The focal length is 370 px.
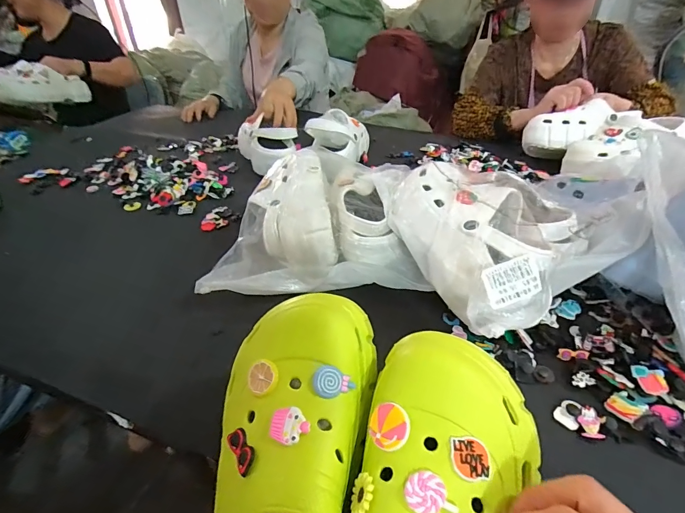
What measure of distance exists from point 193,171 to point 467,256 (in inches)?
24.62

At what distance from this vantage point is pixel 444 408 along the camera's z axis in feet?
0.76

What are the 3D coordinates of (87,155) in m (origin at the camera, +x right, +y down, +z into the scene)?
(-0.693, -0.277, 0.997)

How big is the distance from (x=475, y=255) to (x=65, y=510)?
1.11 metres

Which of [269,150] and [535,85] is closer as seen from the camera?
[269,150]

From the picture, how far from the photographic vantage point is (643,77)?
2.976ft

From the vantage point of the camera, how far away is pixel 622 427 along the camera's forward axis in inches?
13.17

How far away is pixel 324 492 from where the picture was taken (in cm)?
22.1

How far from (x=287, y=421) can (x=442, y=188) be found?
33.9cm

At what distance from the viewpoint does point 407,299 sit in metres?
0.71

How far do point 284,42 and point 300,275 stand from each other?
0.97 metres

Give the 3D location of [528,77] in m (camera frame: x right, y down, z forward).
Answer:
(0.514, -0.497, 1.014)

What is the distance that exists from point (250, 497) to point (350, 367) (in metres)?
0.10

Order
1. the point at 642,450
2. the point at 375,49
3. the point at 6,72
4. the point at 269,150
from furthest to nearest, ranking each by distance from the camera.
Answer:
1. the point at 375,49
2. the point at 6,72
3. the point at 269,150
4. the point at 642,450

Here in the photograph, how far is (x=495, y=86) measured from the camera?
1020 mm

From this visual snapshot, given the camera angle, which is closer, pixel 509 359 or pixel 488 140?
pixel 509 359

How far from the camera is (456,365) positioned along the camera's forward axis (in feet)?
0.81

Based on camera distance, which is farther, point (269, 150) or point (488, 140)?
point (488, 140)

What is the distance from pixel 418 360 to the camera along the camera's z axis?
255 millimetres

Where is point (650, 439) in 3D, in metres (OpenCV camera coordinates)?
(0.271, 0.161, 0.322)

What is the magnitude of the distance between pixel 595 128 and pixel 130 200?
3.174 ft

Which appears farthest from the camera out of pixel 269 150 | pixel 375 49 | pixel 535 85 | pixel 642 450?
pixel 375 49

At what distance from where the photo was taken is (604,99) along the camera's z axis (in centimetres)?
77.6
